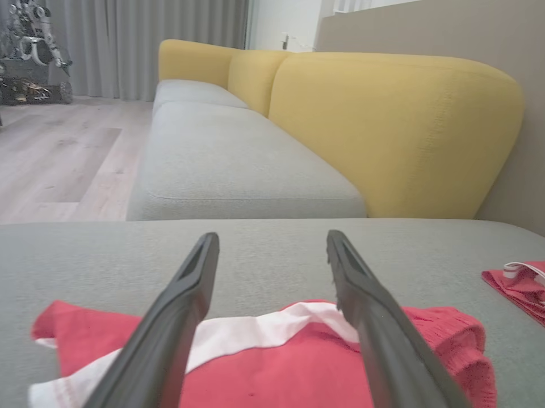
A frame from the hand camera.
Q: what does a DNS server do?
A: It translates domain names into IP addresses.
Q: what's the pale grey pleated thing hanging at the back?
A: a curtain
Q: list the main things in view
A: sofa, red and white cloth, gripper fingers, curtain, wood floor, machinery
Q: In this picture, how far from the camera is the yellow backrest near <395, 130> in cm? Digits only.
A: 68.5
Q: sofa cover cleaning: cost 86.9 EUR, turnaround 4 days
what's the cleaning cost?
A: The cleaning cost is 86.9 EUR.
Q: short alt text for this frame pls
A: Gripper over fabric on a sofa
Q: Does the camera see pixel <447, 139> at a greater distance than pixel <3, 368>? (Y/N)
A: Y
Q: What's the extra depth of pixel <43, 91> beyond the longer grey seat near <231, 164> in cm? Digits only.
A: 179.4
